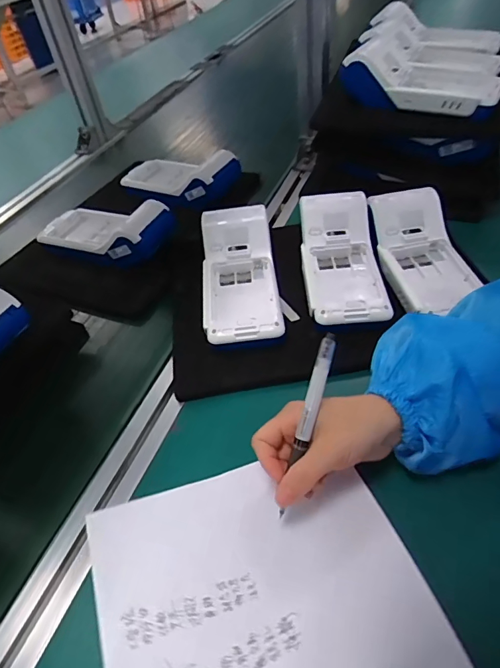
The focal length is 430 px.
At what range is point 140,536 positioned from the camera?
0.317 metres

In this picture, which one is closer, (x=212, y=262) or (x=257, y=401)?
(x=257, y=401)

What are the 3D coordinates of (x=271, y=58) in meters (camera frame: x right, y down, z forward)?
(0.060, -0.762, 1.195)

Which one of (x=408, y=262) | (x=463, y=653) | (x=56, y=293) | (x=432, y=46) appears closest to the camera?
(x=463, y=653)

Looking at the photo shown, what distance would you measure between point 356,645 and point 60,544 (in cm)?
23.6

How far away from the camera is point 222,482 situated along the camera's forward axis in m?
0.348

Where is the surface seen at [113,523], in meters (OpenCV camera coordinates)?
(-0.101, 0.140, 0.318)

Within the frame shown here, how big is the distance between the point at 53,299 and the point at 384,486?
43.3cm

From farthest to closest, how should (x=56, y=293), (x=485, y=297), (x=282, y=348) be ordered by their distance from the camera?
1. (x=56, y=293)
2. (x=282, y=348)
3. (x=485, y=297)

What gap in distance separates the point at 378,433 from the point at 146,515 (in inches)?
7.22

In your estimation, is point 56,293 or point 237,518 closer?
point 237,518

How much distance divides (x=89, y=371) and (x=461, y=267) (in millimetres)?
422

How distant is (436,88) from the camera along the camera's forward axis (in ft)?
1.741

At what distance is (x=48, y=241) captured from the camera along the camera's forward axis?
59.2 centimetres

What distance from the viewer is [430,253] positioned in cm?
49.8

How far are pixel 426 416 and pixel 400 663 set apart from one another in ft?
0.493

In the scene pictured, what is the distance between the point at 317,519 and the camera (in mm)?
324

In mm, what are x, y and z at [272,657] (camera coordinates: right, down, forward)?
(14, 203, 271)

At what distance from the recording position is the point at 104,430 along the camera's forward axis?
0.418 metres

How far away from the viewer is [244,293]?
1.571ft

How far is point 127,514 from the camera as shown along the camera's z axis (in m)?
0.324

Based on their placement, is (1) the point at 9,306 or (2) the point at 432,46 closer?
(1) the point at 9,306

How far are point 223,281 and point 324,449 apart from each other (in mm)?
255
